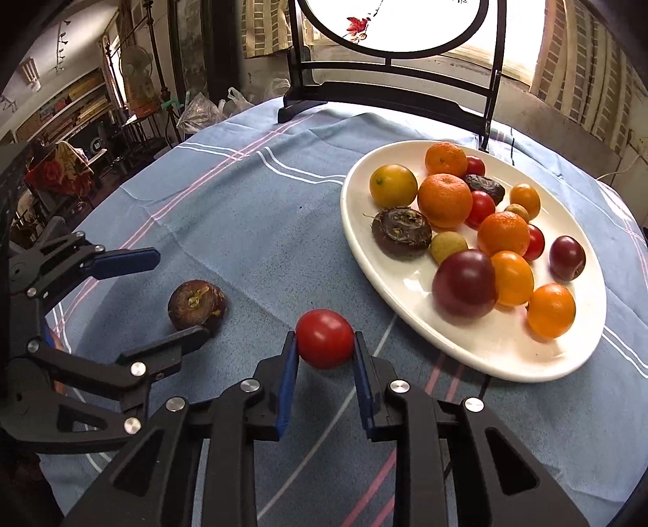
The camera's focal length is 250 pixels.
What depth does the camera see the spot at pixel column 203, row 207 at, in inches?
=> 8.6 in.
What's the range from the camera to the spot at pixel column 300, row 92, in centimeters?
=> 37.9 cm.
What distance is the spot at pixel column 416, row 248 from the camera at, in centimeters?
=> 15.7 cm.
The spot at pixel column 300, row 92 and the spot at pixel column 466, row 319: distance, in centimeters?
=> 47.0 cm.
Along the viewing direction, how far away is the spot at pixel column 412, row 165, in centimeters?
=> 22.9 cm.
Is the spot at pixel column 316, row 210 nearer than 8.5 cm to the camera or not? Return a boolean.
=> False
